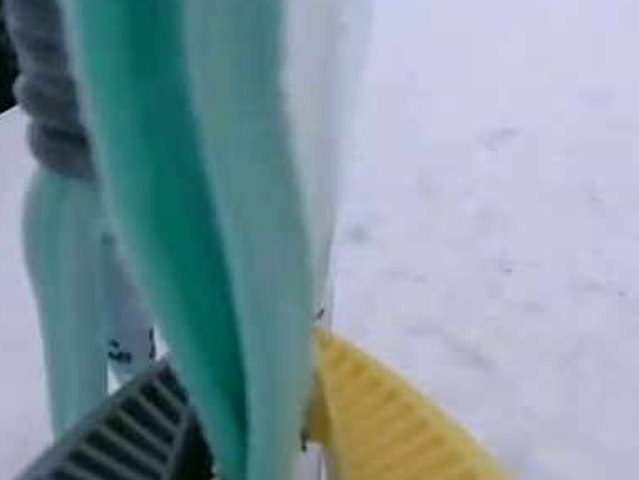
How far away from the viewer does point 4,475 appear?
0.914 feet

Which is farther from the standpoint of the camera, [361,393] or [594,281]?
[594,281]

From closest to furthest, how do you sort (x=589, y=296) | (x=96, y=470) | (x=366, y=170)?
(x=96, y=470)
(x=589, y=296)
(x=366, y=170)

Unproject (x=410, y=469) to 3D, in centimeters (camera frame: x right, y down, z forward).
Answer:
(1.2, 3.0, 10.1)

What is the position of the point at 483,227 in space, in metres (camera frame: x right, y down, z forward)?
(0.070, -0.005, 0.323)

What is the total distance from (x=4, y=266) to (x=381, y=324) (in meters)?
0.194

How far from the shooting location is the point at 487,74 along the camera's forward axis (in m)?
0.406

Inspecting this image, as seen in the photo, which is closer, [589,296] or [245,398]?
[245,398]

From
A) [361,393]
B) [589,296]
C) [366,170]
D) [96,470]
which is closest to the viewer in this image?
[96,470]

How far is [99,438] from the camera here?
0.101 meters

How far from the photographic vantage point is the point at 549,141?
355 millimetres

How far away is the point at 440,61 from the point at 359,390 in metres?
0.335

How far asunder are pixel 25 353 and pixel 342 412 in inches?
9.71

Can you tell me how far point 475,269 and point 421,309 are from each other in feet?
0.097

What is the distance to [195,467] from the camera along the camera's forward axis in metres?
0.104

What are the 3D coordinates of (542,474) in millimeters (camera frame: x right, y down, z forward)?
(69, 72, 239)

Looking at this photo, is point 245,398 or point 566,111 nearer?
point 245,398

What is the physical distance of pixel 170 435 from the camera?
0.103 meters

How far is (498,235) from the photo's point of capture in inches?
12.49

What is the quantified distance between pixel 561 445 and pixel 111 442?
182 mm

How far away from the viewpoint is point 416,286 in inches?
12.06

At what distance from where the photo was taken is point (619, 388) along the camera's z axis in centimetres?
25.5
